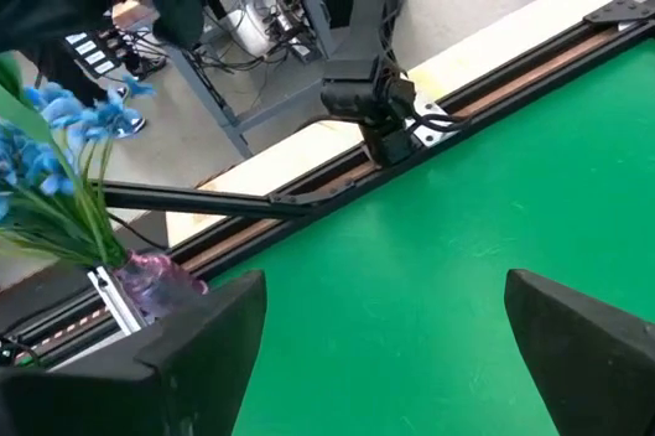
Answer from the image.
- forward TCP travel left to the pink vase (cm): 29
- lateral correction for the pink vase: left
